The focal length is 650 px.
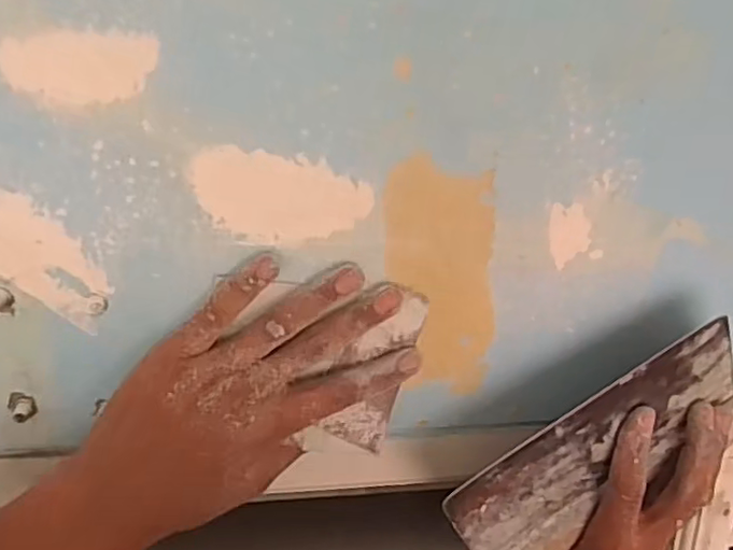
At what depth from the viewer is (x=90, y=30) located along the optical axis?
1.050 ft

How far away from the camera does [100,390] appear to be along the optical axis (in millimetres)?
369

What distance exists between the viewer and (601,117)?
35.8 centimetres

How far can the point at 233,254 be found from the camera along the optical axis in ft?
1.176

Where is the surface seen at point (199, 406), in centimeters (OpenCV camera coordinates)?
(-8.7, 6.9, 34.0)

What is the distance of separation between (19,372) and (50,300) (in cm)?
4.9

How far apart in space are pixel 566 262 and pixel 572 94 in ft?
0.315

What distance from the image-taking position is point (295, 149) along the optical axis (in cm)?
34.4

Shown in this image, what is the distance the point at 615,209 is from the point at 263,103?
8.13 inches

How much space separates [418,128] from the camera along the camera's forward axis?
35.0 cm

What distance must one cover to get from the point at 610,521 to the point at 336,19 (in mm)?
325

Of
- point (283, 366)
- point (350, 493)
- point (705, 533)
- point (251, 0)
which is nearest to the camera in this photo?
point (251, 0)

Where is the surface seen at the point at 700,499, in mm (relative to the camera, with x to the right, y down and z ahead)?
(199, 134, 370)

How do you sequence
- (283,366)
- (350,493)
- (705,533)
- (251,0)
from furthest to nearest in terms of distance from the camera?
(705,533)
(350,493)
(283,366)
(251,0)

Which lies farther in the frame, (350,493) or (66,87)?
(350,493)

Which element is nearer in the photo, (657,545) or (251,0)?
(251,0)

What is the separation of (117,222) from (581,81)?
259mm

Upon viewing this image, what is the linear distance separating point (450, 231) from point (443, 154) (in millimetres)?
44

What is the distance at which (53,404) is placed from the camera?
37.2 centimetres

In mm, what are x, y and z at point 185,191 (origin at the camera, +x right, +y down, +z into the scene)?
(-94, -44, 345)

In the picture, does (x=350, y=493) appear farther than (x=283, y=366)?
Yes

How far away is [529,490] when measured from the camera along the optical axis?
1.215ft

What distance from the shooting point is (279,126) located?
0.340 m
